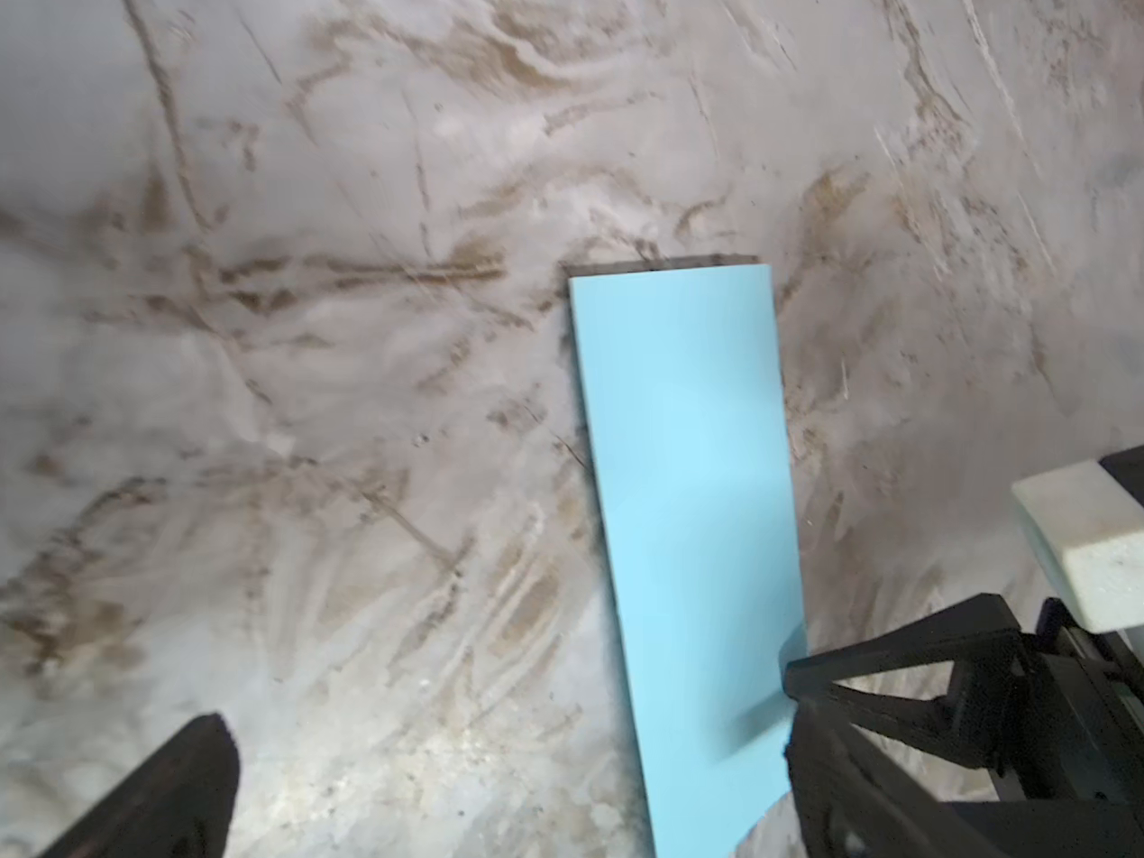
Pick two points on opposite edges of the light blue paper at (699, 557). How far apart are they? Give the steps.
Actual size: about 20.1 cm
Edge pixels: (669, 271), (731, 850)
Apparent size = sqrt((731 - 669)^2 + (850 - 271)^2) = 582 px
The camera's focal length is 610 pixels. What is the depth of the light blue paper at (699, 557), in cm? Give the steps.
Distance from the camera = focal length * actual size / apparent size = 610 * 20.1 / 582 = 21.1 cm
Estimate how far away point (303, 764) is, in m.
0.150
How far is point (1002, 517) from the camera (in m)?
0.352
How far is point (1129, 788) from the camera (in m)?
0.161
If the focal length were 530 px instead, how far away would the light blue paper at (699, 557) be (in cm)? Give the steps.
Distance from the camera = focal length * actual size / apparent size = 530 * 20.1 / 582 = 18.3 cm
